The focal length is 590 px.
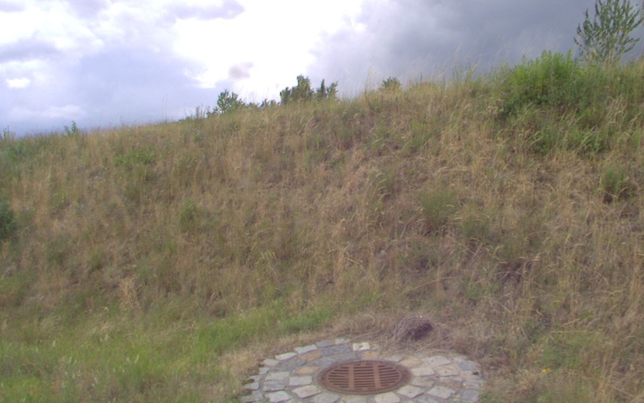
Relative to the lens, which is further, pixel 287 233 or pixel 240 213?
pixel 240 213

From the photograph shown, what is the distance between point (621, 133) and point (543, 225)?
206cm

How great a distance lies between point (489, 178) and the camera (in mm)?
7953

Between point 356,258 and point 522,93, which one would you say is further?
point 522,93

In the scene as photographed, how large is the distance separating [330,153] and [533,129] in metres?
3.57

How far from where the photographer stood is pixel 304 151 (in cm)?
1037

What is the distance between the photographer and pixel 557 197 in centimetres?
702

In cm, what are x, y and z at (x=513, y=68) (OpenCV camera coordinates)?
(336, -223, 995)

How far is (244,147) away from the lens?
12.0 m

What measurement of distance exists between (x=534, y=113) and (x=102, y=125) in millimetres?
15410

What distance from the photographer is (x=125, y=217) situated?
37.0 ft

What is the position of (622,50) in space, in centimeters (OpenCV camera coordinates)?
(533, -257, 986)

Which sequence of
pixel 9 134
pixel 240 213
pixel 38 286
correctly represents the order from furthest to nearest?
pixel 9 134 > pixel 38 286 > pixel 240 213

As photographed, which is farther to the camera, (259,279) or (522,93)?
(522,93)

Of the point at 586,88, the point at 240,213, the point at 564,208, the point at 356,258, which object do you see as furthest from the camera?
the point at 240,213

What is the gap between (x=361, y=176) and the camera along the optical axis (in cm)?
930

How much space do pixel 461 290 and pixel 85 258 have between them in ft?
23.2

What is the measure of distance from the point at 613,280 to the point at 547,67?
4.48m

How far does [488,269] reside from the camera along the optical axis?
21.1ft

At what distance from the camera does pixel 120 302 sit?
898cm

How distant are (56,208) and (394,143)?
8.07 m

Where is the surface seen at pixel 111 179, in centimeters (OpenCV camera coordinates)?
(-473, -49, 1387)

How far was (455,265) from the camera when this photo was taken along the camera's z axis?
666cm
